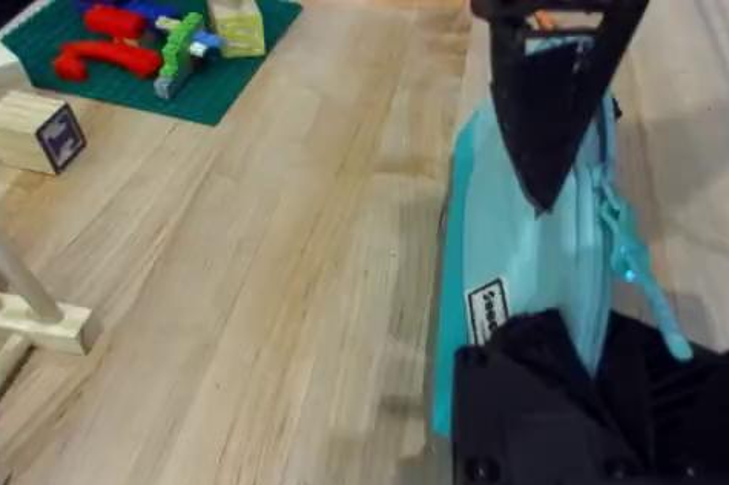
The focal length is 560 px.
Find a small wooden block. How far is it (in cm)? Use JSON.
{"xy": [42, 131], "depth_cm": 28.8}
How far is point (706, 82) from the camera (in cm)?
46.3
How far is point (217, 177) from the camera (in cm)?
32.2
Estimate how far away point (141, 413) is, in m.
0.233
